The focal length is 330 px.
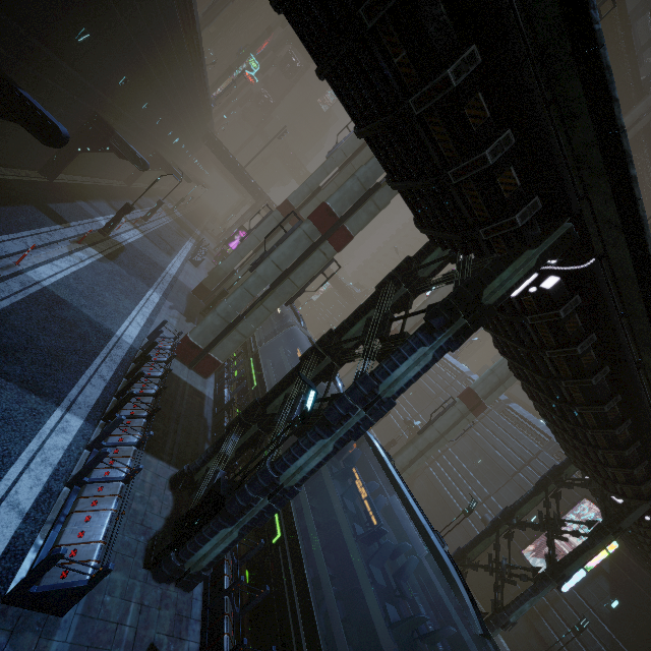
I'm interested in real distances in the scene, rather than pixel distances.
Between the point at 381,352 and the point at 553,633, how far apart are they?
26.6m

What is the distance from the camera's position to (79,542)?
6223 mm

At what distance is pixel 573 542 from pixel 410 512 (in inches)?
949

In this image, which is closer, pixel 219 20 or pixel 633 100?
pixel 633 100

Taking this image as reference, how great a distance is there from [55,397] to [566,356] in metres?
13.5

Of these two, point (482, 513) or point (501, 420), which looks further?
point (501, 420)

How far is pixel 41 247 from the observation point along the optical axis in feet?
44.5

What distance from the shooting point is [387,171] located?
7.43 m

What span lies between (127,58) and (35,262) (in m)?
12.7

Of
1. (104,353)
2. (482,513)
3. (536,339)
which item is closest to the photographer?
(536,339)

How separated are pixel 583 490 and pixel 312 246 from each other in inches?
1088

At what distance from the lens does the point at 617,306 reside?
7.44 metres

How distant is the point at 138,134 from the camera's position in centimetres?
2748

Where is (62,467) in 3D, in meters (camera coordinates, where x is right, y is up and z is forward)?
(-6.14, -3.31, 7.60)

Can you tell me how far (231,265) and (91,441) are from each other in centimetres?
1797

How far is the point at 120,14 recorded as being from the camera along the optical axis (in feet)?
47.3

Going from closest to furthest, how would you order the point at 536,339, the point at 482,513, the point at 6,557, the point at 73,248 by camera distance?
the point at 6,557 < the point at 536,339 < the point at 73,248 < the point at 482,513

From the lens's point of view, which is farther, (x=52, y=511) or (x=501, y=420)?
(x=501, y=420)

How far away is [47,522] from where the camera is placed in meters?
6.52

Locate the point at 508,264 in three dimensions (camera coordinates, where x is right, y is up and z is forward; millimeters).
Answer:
(3839, 1273, 6844)

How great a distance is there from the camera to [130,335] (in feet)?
46.0

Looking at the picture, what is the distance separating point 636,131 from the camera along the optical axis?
30516mm

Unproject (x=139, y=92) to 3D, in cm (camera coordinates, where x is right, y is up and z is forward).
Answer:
(-1249, 1571, 2191)
